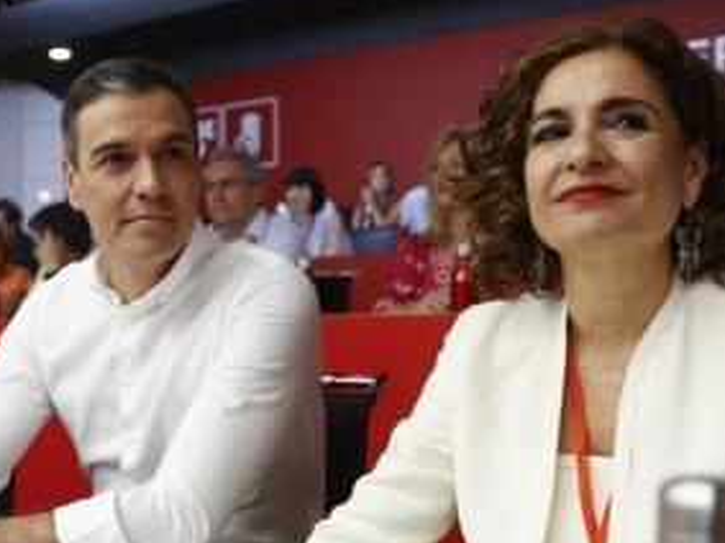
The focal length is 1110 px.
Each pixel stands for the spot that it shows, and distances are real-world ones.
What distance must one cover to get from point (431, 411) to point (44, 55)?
9222mm

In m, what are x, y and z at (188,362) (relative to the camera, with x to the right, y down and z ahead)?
(-0.29, 0.15, 1.86)

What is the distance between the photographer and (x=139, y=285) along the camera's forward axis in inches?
76.9

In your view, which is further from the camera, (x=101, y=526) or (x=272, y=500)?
(x=272, y=500)

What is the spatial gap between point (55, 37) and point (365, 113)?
8.49 ft

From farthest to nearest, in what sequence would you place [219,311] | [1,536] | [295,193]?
[295,193], [219,311], [1,536]

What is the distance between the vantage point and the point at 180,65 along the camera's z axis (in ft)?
32.9

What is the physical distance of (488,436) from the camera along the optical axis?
4.48ft

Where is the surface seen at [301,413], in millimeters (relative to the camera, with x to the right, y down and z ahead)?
(-101, 231, 1810)

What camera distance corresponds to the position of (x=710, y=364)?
127 cm

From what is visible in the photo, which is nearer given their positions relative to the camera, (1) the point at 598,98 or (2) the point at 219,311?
(1) the point at 598,98

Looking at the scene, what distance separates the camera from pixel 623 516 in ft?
4.11

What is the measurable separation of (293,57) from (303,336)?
7.84 m

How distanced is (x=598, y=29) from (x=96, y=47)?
8.56 metres

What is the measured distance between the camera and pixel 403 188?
8825 mm

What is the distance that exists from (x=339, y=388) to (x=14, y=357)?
0.61 meters

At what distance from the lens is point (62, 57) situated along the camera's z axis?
391 inches

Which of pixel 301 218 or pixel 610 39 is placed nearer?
pixel 610 39

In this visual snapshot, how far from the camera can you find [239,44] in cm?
963

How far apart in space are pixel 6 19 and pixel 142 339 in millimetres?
7410

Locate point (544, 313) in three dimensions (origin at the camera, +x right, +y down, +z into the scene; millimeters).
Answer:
(232, 56, 1488)

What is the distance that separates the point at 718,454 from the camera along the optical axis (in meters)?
1.19

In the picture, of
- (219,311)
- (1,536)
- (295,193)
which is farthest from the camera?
(295,193)
